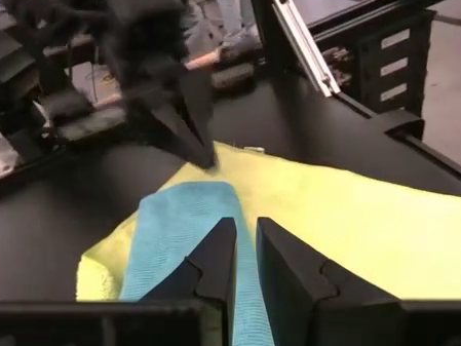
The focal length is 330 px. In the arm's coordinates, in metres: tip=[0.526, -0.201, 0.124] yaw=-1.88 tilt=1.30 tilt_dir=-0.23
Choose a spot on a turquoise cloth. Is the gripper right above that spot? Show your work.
Turquoise cloth: at (184, 235)
Where the gripper would land: below the image
Error right in the image ≈ -0.057 m
Error up in the image ≈ 0.087 m
Image right, in the arm's axes = (cos(yaw), sin(yaw)) = (cos(-1.88), sin(-1.88)) = (-0.304, -0.953)
Image up, in the arm's axes = (-sin(yaw), cos(yaw)) = (0.953, -0.304)
Move = error right × image right + error up × image up = -0.057 × (-0.304, -0.953) + 0.087 × (0.953, -0.304) = (0.100, 0.028) m
Target = tip + move = (0.526, -0.201) + (0.100, 0.028) = (0.626, -0.173) m
Distance to move = √(0.100² + 0.028²) = 0.104 m
Lined up (within 0.02 m)? 0.104 ≥ 0.02, so no
